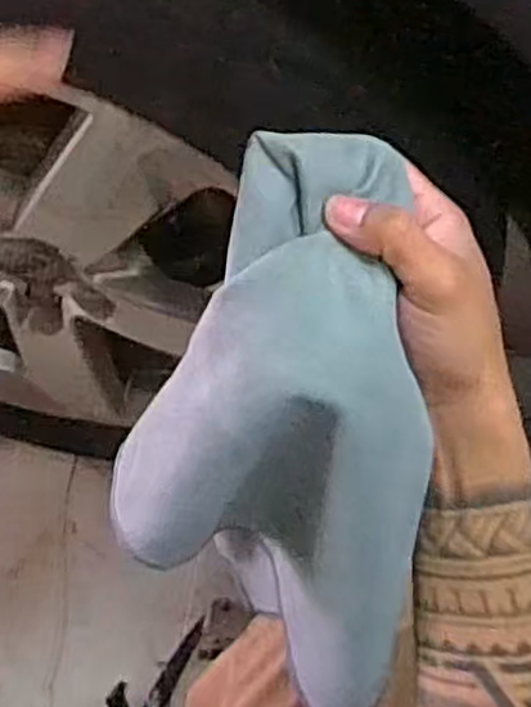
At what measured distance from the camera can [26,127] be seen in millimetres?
594

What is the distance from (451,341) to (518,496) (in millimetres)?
74

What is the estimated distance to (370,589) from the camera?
39.4 cm

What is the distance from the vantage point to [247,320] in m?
0.346

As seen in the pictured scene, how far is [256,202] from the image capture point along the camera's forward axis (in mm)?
339

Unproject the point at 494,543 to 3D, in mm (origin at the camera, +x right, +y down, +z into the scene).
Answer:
(94, 76, 375)

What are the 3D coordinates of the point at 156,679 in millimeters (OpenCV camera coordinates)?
(-106, 308, 899)

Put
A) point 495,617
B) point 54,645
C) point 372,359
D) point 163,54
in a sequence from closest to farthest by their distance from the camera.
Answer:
point 372,359
point 495,617
point 163,54
point 54,645

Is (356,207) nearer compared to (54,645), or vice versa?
(356,207)

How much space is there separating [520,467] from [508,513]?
19 millimetres

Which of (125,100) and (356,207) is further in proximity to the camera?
(125,100)

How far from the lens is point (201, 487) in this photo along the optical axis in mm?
371

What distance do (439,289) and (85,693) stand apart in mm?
701

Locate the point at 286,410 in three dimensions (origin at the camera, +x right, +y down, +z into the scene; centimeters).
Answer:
(0.8, 2.1, 34.5)

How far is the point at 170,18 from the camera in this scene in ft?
1.451

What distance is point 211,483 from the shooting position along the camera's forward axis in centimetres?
36.8

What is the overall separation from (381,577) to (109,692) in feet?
1.930

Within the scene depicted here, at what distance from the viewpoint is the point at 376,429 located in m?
0.349

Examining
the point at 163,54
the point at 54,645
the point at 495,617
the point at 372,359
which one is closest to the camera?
the point at 372,359

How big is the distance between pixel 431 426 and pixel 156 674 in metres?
0.623

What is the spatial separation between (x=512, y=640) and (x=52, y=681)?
0.643 metres

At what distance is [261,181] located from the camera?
0.336 meters

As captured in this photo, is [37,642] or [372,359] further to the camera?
[37,642]
